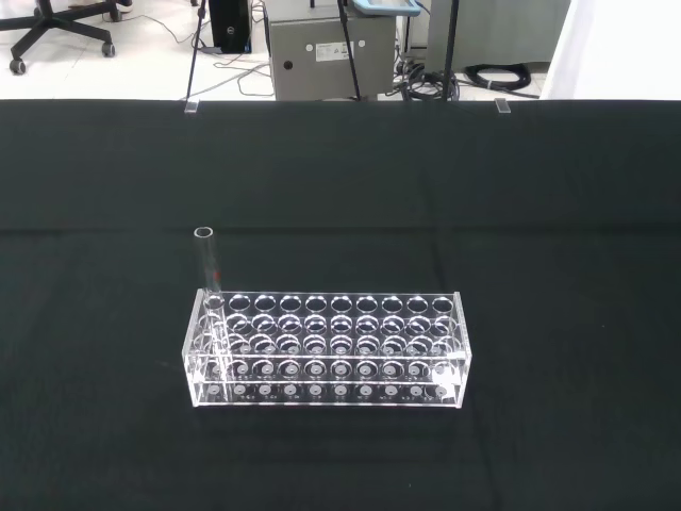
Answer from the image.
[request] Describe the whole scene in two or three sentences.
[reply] A clear plastic test tube rack stands on a black surface, with a single clear tube in its back left corner and the other holes empty. Beyond the surface there is a pale floor with cables, grey box-shaped equipment and the wheeled base of a chair.
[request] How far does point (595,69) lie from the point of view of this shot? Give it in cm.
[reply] That's 161 centimetres.
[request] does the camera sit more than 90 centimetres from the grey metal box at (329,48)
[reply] yep
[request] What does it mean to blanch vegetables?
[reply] Boil them briefly, then cool them in ice water.
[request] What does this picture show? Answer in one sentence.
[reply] It shows a transparent test tube rack holding one tube on a black surface, with equipment and cables in the background.
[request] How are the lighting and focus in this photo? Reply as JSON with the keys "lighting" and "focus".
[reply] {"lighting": "bright, with the white areas at the top washed out", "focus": "mostly clear, slightly soft"}
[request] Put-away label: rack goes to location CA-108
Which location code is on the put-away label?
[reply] The location code is CA-108.
